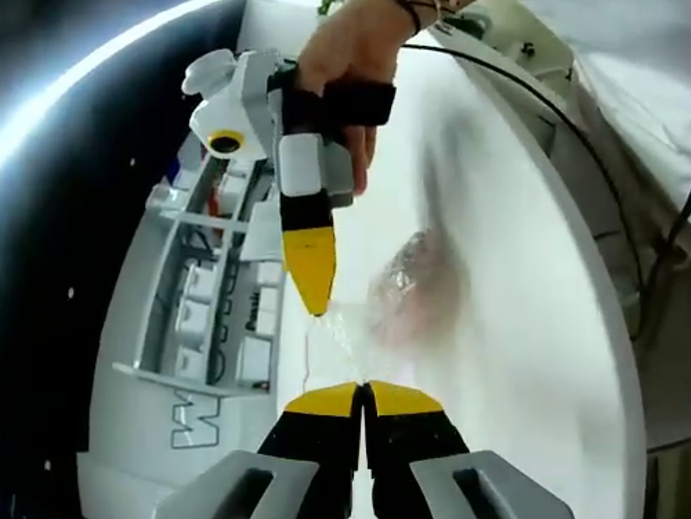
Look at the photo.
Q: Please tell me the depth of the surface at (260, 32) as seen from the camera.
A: The camera sees the surface at (260, 32) at a depth of 3.94 metres.
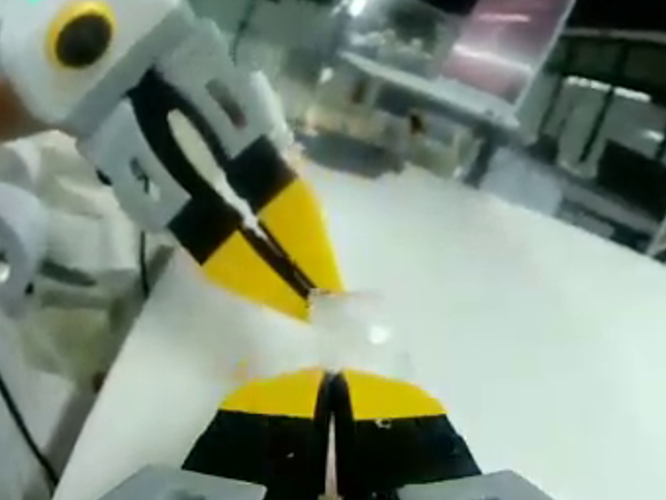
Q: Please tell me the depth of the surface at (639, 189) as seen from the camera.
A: The camera sees the surface at (639, 189) at a depth of 2.42 metres.
